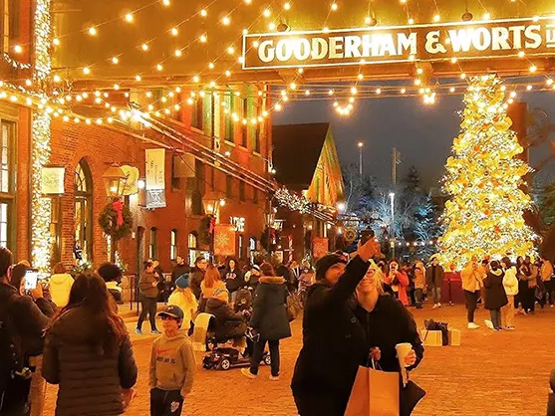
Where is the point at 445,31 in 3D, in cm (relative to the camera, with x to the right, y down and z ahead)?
(318, -334, 1737)

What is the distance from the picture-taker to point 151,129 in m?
28.4

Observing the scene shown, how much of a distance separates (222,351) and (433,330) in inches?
184

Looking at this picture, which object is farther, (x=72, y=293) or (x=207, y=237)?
(x=207, y=237)

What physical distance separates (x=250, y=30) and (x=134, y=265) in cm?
1013

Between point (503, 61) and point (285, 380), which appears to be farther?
point (503, 61)

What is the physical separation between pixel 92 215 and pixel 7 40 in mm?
5285

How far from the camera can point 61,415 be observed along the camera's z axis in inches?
210

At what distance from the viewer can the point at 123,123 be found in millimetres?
25303

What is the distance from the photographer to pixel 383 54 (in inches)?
696

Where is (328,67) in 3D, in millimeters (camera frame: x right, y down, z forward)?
(998, -2769, 18135)

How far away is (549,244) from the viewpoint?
43.1 m

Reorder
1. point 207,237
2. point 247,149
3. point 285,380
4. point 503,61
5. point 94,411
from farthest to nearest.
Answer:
1. point 247,149
2. point 207,237
3. point 503,61
4. point 285,380
5. point 94,411

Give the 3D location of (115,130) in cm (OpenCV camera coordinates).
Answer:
(-438, -208, 2507)

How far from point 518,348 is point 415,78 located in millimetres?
6043

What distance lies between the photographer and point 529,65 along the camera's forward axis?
17895mm

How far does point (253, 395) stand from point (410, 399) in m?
5.58

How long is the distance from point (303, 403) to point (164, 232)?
24.1 meters

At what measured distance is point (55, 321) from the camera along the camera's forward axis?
18.0 ft

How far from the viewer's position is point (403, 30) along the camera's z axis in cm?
1758

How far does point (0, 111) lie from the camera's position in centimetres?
2010

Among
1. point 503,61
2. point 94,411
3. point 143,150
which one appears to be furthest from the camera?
point 143,150

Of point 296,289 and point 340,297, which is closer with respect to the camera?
point 340,297
